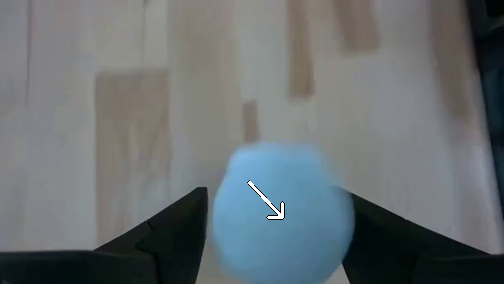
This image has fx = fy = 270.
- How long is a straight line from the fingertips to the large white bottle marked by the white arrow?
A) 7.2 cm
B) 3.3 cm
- B
